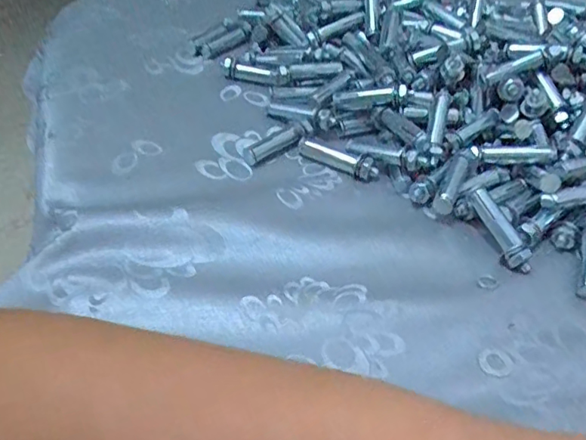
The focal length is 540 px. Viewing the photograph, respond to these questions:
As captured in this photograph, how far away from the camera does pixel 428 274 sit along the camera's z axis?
0.992 feet

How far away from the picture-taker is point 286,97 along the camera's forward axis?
39.3 cm

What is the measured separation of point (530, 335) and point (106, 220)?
0.234m

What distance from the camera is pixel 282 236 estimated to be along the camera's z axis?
12.04 inches

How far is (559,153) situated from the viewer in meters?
0.335

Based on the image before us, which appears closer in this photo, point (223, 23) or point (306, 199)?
point (306, 199)

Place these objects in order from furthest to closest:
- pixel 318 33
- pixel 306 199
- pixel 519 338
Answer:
1. pixel 318 33
2. pixel 306 199
3. pixel 519 338

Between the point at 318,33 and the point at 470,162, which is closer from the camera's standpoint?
the point at 470,162

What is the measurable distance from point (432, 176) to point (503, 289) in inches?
3.27

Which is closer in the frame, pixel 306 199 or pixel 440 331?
pixel 440 331

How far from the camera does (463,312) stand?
28.4 cm

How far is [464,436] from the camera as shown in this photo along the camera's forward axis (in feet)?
0.483

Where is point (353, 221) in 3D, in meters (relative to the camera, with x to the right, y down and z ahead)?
(0.037, 0.001, 0.329)

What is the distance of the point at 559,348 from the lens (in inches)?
10.86

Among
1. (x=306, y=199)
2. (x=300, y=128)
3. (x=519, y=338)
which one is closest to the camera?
(x=519, y=338)

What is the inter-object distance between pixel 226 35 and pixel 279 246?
23.5 centimetres

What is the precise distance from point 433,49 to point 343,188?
133 mm

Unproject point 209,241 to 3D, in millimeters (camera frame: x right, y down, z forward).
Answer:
(-46, 12, 301)

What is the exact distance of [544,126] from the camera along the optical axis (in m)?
0.352

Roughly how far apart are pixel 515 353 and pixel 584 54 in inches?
8.76

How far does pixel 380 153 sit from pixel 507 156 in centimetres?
8.1

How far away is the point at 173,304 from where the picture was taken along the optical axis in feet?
0.905

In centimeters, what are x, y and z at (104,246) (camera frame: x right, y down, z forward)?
(-10.1, 1.4, 29.0)
